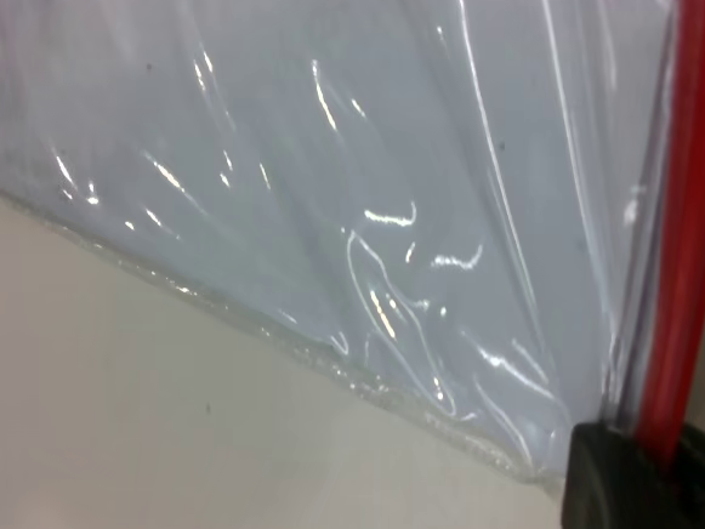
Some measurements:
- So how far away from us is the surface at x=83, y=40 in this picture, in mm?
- 209 mm
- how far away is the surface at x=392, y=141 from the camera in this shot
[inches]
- 6 in
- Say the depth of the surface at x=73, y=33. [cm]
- 21 cm
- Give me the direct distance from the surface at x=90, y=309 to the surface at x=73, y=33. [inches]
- 3 in
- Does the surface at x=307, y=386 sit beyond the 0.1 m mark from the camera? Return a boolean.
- true
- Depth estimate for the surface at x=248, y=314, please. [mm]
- 183 mm
